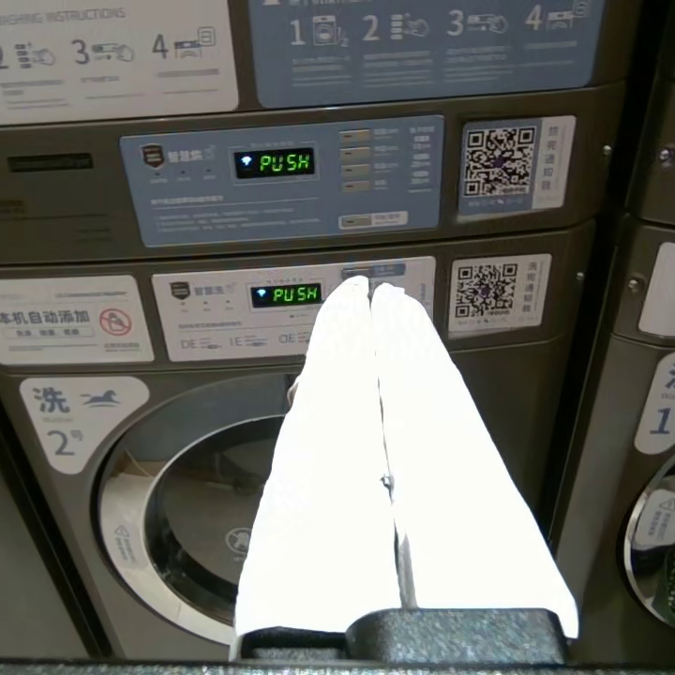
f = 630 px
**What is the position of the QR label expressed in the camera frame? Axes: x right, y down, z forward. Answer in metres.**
(0.186, -0.063, 0.639)

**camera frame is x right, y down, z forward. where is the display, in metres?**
(-0.046, -0.162, 0.551)

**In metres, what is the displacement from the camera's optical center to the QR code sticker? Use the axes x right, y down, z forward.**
(0.166, -0.163, 0.568)

